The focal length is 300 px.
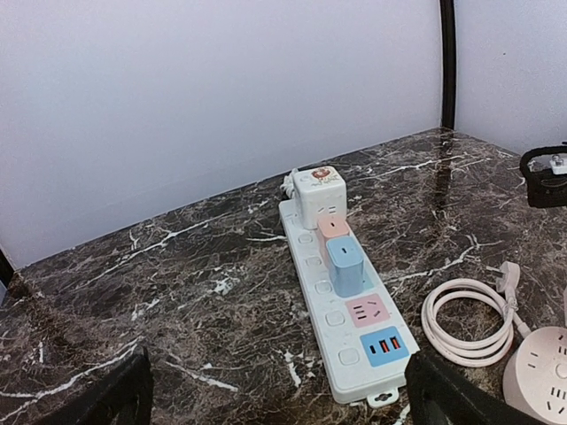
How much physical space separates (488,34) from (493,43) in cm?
2.6

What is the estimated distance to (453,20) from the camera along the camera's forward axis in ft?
2.041

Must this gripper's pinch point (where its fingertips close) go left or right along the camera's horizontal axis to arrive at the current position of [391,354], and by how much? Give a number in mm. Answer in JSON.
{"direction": "right", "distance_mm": 91}

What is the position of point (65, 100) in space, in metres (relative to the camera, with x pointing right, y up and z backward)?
(-0.359, 0.192, -0.406)

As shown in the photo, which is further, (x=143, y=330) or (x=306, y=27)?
(x=306, y=27)

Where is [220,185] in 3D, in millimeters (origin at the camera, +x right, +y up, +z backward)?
(-112, 56, -601)

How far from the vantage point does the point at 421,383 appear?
81mm

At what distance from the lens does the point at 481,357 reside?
0.697ft

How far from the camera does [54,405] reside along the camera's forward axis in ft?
0.716

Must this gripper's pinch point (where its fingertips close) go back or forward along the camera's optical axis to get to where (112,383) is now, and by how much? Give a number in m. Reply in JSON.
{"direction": "back", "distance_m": 0.025}

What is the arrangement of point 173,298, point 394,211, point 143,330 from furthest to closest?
point 394,211 > point 173,298 > point 143,330

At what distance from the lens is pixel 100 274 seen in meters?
0.407

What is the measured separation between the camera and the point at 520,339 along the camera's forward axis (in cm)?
21.6

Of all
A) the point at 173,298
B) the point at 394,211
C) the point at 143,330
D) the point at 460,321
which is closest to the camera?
the point at 460,321

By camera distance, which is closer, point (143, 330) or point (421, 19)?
point (143, 330)

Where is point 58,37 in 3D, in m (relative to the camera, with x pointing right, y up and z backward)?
(-0.361, 0.291, -0.353)

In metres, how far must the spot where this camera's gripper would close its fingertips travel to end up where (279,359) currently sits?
0.190

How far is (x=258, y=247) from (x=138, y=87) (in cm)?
34.0

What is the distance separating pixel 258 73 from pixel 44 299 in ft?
1.785

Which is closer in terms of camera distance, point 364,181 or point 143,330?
point 143,330

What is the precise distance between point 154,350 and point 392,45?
0.761 m

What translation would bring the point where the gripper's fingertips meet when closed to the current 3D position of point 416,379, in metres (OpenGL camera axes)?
(0.045, -0.002, 0.008)

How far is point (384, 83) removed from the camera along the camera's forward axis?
25.80 inches

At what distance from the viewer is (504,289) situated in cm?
25.1

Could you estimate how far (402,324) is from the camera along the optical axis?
0.785ft

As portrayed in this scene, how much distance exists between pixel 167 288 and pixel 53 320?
18.5 cm

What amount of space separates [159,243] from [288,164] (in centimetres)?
32.1
